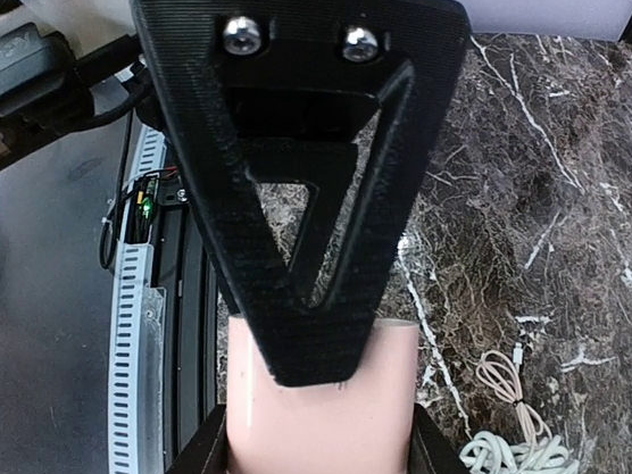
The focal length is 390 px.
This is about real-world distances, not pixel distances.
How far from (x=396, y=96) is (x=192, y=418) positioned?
14.49 inches

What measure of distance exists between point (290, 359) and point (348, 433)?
0.80 inches

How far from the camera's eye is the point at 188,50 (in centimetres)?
5.7

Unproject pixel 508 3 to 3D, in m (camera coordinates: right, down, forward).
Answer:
(0.299, -0.358, 0.476)

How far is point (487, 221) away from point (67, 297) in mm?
491

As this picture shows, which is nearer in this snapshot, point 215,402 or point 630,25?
point 215,402

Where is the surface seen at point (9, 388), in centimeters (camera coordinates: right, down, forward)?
(-38.9, 19.6, 36.4)

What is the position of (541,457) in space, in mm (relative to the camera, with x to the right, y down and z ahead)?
(192, 190, 258)

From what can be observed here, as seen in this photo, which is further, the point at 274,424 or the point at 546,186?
the point at 546,186

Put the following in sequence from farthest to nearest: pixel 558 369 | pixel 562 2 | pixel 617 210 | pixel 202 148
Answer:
pixel 562 2, pixel 617 210, pixel 558 369, pixel 202 148

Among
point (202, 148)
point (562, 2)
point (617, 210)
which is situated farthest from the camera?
point (562, 2)

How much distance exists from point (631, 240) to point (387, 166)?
18.02 inches

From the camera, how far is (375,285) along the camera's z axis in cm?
7.5

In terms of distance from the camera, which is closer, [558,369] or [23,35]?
[23,35]

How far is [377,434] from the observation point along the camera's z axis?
0.07 m

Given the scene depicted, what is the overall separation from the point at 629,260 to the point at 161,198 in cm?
55.4

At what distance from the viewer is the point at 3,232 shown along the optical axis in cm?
45.4

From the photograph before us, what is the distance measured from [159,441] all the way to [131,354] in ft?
0.32

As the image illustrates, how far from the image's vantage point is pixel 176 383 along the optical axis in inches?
14.09

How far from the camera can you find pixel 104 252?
41.9 cm

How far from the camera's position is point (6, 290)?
417mm

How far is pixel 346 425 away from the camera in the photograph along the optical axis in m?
0.07

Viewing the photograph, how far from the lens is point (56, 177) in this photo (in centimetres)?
47.6
